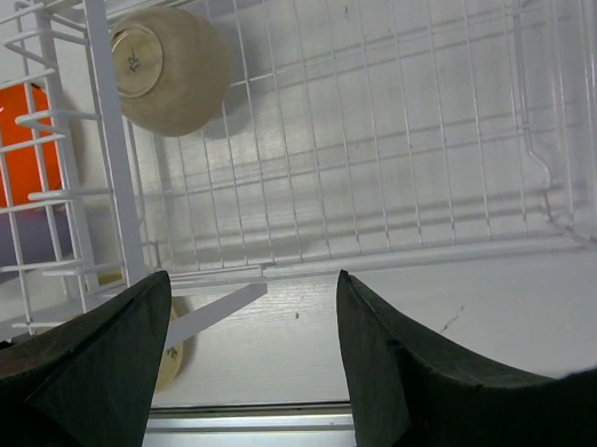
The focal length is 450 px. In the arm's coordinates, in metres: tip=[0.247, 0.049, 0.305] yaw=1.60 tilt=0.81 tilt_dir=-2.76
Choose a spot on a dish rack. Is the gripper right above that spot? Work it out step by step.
Dish rack: pixel (410, 118)
Spot straight below the gripper: (370, 210)
Gap right in the picture ≈ 0.032 m
Gap up in the picture ≈ 0.085 m
Picture right, in the arm's axes = (cos(yaw), sin(yaw)) = (cos(1.60), sin(1.60)) = (-0.029, 1.000)
Picture up, in the arm's axes = (-sin(yaw), cos(yaw)) = (-1.000, -0.029)
Move = gap right × picture right + gap up × picture up = 0.032 × (-0.029, 1.000) + 0.085 × (-1.000, -0.029) = (-0.086, 0.030) m
Goal = tip + move = (0.247, 0.049) + (-0.086, 0.030) = (0.161, 0.079) m
Distance to move = √((-0.086)² + 0.030²) = 0.091 m
Lined up (within 0.02 m)? 0.091 ≥ 0.02, so no
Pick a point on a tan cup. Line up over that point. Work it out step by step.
Tan cup: pixel (170, 57)
Spot straight below the gripper: (370, 210)
Gap right in the picture ≈ -0.147 m
Gap up in the picture ≈ 0.127 m
Picture right, in the arm's axes = (cos(yaw), sin(yaw)) = (cos(1.60), sin(1.60)) = (-0.029, 1.000)
Picture up, in the arm's axes = (-sin(yaw), cos(yaw)) = (-1.000, -0.029)
Move = gap right × picture right + gap up × picture up = -0.147 × (-0.029, 1.000) + 0.127 × (-1.000, -0.029) = (-0.123, -0.151) m
Goal = tip + move = (0.247, 0.049) + (-0.123, -0.151) = (0.124, -0.102) m
Distance to move = √((-0.123)² + (-0.151)²) = 0.195 m
Already lined up (within 0.02 m)? 0.195 ≥ 0.02, so no
